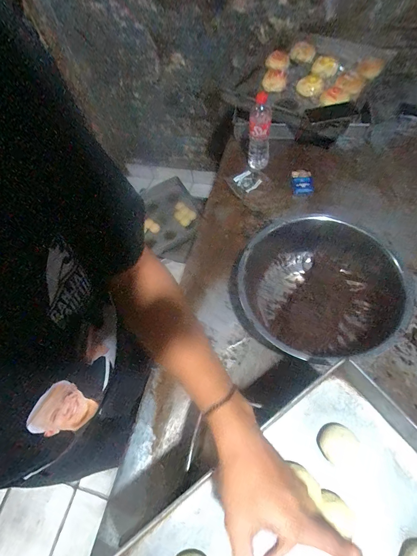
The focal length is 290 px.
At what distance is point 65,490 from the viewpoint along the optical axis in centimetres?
124.0

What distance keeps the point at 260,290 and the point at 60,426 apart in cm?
55.2

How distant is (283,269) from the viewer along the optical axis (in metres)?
0.803

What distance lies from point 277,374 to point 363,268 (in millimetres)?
344

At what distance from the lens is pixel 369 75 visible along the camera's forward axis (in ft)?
3.470

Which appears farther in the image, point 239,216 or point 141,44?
point 141,44

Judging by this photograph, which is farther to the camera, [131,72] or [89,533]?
[131,72]

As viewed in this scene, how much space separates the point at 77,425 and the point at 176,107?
183.0cm

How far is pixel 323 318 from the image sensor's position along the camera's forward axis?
0.720 m

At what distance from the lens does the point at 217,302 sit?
2.491ft

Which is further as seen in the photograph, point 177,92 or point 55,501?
point 177,92

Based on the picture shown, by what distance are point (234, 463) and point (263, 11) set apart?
1.718 meters

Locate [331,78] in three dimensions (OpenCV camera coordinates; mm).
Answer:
(476, -773, 1134)

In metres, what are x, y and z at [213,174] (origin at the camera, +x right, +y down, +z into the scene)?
(0.030, -0.662, 1.871)

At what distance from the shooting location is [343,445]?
1.424ft

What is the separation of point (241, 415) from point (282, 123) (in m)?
1.054

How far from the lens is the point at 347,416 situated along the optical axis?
46.5 cm

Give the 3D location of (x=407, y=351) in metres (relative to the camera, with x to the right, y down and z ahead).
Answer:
(0.460, 0.170, 0.677)

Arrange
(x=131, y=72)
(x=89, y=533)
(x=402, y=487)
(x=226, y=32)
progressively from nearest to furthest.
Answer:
(x=402, y=487) → (x=89, y=533) → (x=226, y=32) → (x=131, y=72)

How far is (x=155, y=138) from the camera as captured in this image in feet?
6.526

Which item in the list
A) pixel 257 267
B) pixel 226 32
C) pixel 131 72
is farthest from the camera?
pixel 131 72

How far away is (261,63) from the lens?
1257 mm

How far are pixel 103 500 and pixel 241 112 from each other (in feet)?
5.314
